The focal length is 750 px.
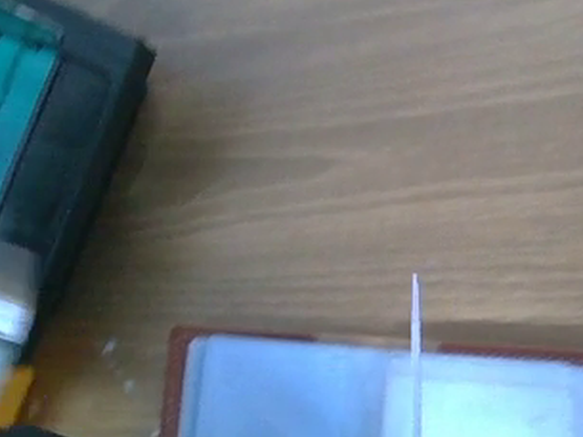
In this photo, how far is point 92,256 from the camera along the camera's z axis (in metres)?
0.30

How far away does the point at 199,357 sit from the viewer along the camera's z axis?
252mm

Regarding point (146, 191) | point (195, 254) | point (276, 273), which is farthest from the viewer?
point (146, 191)

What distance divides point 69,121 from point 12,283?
13.4 centimetres

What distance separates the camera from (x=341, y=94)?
251 millimetres

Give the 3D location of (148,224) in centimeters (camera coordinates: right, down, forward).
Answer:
(-5.2, 0.3, 29.1)

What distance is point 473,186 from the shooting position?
0.22 meters

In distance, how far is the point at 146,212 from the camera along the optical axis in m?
0.29

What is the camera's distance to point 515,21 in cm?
22.0

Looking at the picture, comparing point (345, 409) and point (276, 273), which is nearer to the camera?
point (345, 409)

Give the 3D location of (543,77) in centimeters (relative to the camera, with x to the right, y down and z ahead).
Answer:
(7.3, -4.1, 21.1)

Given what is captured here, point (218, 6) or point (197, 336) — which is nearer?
point (197, 336)

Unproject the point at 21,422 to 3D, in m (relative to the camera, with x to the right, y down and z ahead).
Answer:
(-0.105, 0.081, 0.309)

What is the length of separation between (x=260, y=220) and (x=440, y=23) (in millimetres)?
87

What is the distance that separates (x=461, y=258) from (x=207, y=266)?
96 mm

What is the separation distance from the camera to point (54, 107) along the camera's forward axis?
0.27m

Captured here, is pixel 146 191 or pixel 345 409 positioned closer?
pixel 345 409

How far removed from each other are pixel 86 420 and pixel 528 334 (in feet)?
0.57

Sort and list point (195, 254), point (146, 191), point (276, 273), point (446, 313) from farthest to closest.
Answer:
point (146, 191) > point (195, 254) > point (276, 273) > point (446, 313)

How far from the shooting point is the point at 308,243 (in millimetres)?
246

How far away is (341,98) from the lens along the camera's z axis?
251mm

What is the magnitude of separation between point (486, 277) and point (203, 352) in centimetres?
9.9
